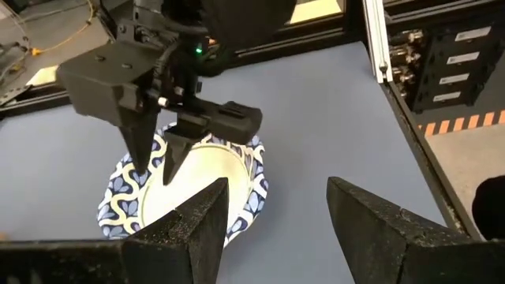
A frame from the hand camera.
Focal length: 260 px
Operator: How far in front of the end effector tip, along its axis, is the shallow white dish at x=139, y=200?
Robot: 145mm.
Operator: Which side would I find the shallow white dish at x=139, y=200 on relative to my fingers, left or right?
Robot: Left.
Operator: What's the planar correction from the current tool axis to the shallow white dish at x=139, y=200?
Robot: Left by 138mm and down by 99mm.
